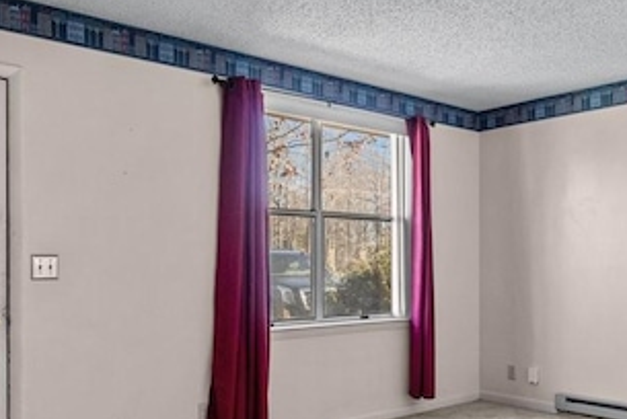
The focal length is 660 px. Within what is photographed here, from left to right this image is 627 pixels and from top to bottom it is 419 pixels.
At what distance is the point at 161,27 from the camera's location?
4.20 metres

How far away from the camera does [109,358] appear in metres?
3.95

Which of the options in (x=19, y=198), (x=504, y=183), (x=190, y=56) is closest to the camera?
(x=19, y=198)

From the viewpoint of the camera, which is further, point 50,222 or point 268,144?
point 268,144

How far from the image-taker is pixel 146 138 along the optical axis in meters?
4.18

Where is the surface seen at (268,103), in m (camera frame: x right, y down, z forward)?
(-0.30, -0.74, 4.81)

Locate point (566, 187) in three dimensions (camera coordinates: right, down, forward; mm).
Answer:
(2104, -179, 5306)

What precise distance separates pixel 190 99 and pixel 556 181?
3.01 m

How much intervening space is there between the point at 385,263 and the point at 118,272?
7.70 ft

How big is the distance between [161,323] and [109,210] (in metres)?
0.74

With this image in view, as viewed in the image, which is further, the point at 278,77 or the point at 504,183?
the point at 504,183

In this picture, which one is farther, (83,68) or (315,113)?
(315,113)

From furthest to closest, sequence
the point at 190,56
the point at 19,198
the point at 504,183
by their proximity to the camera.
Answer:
the point at 504,183 > the point at 190,56 > the point at 19,198

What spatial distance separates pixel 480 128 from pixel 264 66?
231 cm

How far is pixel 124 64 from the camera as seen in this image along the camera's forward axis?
414cm

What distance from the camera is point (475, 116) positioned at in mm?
6069

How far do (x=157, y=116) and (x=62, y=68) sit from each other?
571 mm

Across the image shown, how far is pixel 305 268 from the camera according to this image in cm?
503

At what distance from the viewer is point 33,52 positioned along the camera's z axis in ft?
12.6

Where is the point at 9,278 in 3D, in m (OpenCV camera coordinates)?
(-1.60, 0.38, 3.73)

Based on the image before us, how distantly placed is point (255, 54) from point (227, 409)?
93.1 inches

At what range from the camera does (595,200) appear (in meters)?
5.10

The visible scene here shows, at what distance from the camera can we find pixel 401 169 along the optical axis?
5629 millimetres
